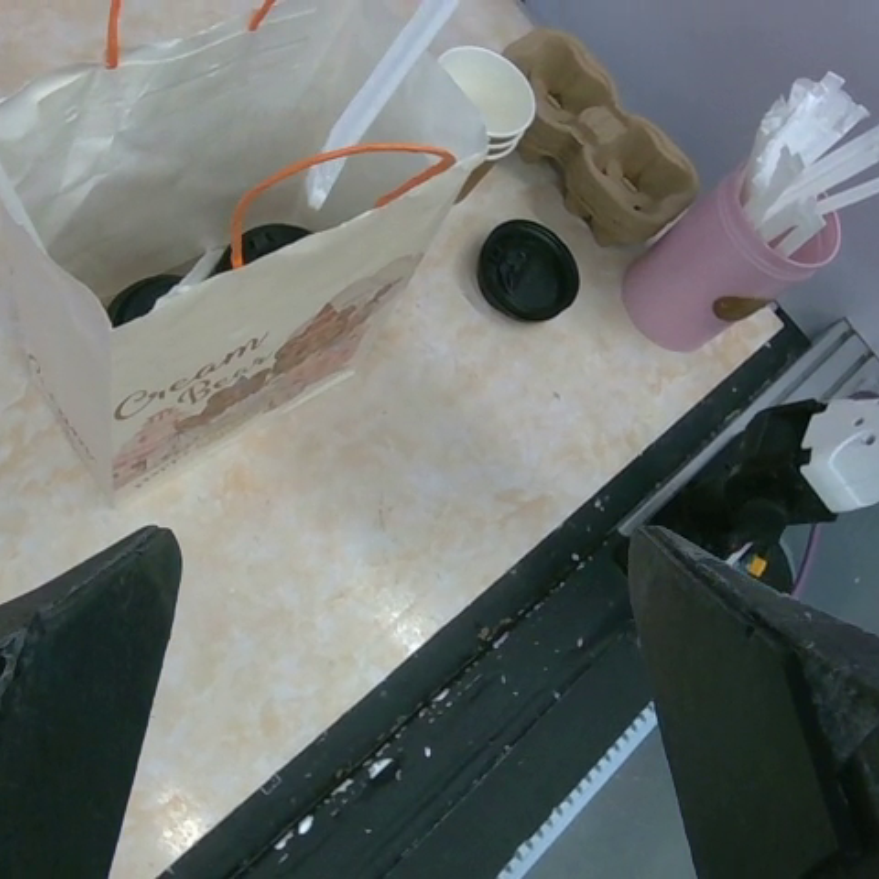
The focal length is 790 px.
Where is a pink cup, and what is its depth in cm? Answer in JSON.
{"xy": [709, 264], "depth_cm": 65.2}
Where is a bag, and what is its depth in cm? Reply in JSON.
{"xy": [147, 151], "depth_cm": 41.8}
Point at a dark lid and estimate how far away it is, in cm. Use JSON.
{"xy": [526, 275], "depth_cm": 70.0}
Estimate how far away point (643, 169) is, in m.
0.75
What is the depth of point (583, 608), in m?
0.63
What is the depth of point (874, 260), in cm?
78.0
